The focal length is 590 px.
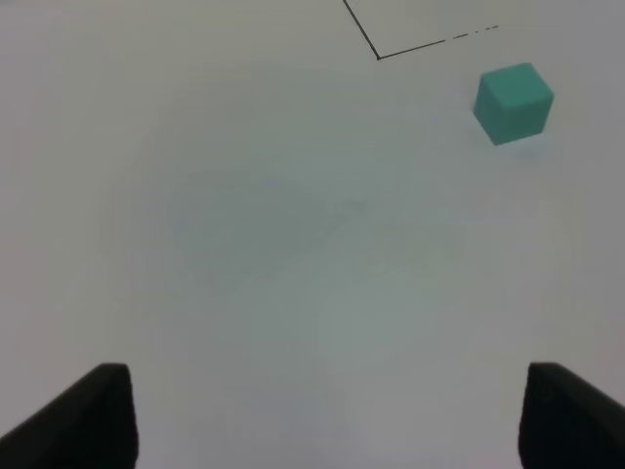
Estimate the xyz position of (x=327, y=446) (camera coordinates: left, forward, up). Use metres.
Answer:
(-0.009, 0.346, -0.124)

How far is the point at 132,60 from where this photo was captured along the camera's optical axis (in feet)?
1.835

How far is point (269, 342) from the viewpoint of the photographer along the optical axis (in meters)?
0.386

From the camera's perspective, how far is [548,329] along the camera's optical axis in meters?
0.377

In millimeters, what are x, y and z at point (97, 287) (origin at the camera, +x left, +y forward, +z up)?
(150, 420, -40)

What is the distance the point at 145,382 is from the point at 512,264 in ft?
0.832

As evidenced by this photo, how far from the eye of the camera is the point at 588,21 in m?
0.541

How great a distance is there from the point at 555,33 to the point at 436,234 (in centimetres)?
24.6

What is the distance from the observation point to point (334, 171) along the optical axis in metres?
0.464

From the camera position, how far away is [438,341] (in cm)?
37.7

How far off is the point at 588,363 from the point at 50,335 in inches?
13.54

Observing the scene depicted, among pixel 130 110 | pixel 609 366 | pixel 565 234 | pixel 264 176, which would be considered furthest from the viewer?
pixel 130 110

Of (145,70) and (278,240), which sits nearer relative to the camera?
(278,240)

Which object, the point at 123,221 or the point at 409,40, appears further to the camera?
the point at 409,40

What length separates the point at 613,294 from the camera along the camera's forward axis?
38.7 cm

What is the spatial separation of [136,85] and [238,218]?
185 mm

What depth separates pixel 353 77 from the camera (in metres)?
0.523

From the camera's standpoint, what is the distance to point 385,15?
0.568 meters

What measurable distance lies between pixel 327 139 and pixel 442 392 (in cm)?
22.2

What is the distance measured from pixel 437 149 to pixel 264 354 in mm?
213

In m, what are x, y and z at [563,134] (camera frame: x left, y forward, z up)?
(-0.197, 0.467, 0.076)

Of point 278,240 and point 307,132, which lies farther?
point 307,132

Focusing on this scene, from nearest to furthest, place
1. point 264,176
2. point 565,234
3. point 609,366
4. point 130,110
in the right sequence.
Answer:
point 609,366, point 565,234, point 264,176, point 130,110
